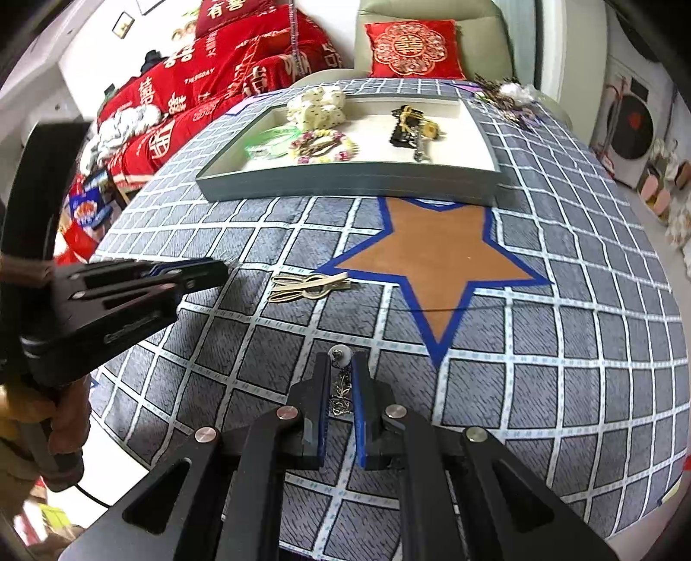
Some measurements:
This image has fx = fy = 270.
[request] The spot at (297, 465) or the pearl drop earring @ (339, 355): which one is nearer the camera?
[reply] the spot at (297, 465)
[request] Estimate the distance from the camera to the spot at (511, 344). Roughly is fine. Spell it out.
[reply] thirteen centimetres
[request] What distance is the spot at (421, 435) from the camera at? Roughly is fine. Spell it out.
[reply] seven centimetres
